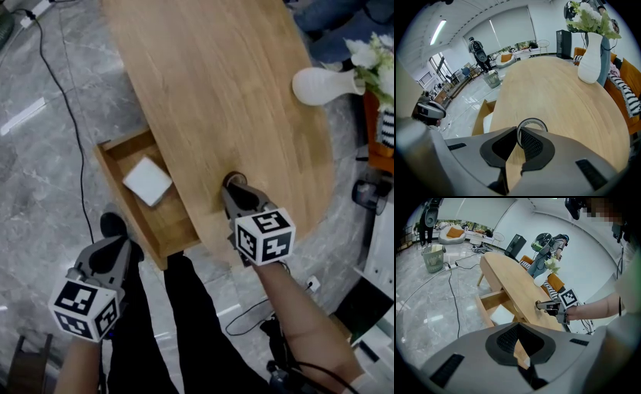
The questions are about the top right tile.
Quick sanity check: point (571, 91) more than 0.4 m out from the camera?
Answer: No
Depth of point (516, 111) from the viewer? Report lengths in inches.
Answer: 6.6 in
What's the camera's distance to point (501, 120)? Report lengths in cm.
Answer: 16.2 cm
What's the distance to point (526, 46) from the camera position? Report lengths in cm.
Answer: 218.4 cm
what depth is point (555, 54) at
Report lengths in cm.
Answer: 212.6 cm
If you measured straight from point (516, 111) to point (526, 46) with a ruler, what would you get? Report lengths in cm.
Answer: 327.4 cm
